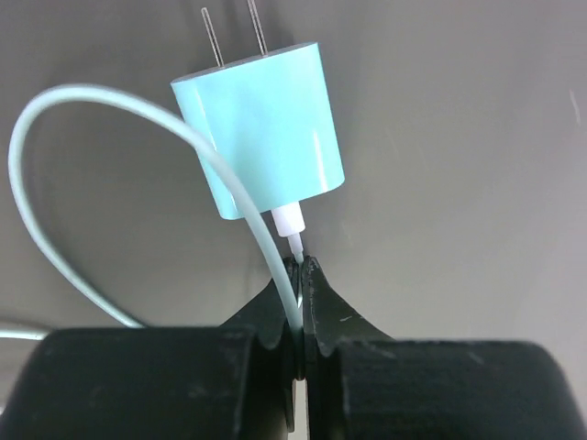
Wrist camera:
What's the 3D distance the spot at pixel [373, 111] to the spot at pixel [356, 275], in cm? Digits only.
7.2
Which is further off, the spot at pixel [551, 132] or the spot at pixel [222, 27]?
spot at pixel [551, 132]
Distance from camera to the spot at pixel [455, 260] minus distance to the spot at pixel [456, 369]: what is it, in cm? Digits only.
13.9
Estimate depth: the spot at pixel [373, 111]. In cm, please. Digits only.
13.1
